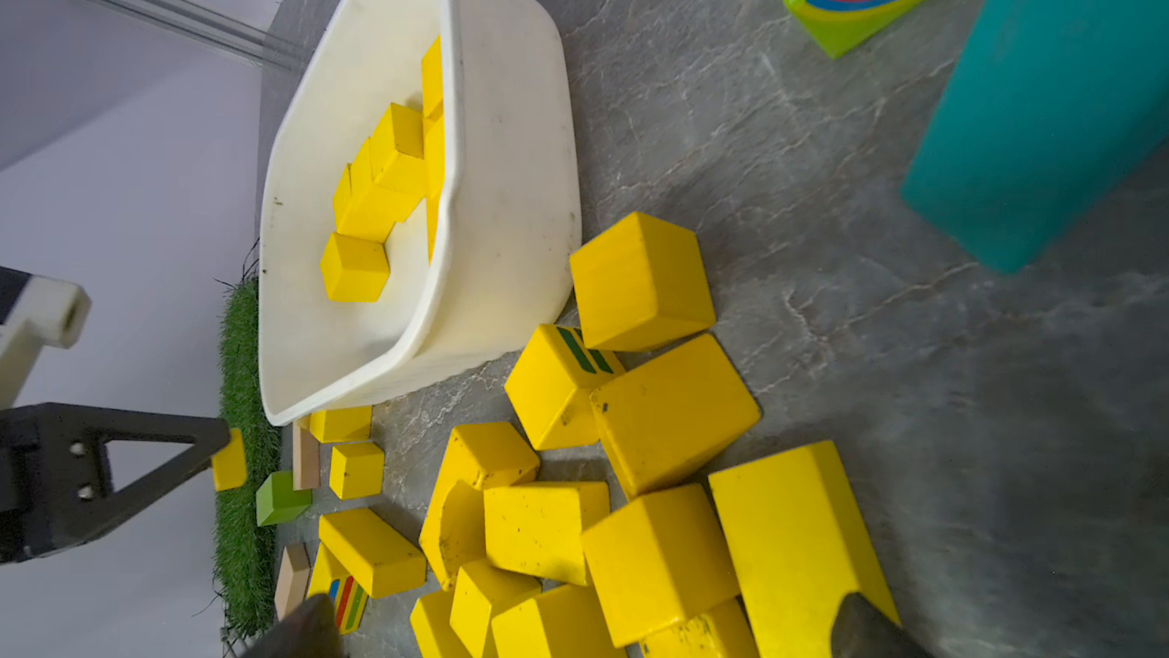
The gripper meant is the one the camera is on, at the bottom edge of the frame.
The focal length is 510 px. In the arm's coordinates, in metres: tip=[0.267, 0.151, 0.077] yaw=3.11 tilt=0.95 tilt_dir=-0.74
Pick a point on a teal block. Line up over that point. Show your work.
Teal block: pixel (1088, 79)
Spot straight below the gripper: (730, 565)
Offset right in the image ≈ 0.070 m
Offset up in the image ≈ 0.086 m
Image right, in the arm's axes = (cos(yaw), sin(yaw)) = (cos(3.11), sin(3.11)) = (-1.000, 0.032)
Image up, in the arm's axes = (-sin(yaw), cos(yaw)) = (-0.032, -1.000)
Move = offset right × image right + offset up × image up = 0.070 × (-1.000, 0.032) + 0.086 × (-0.032, -1.000) = (-0.073, -0.084) m
Target = tip + move = (0.267, 0.151) + (-0.073, -0.084) = (0.194, 0.067) m
Distance to move = √((-0.073)² + (-0.084)²) = 0.111 m
Lined up before moving (within 0.02 m)? 0.111 ≥ 0.02, so no
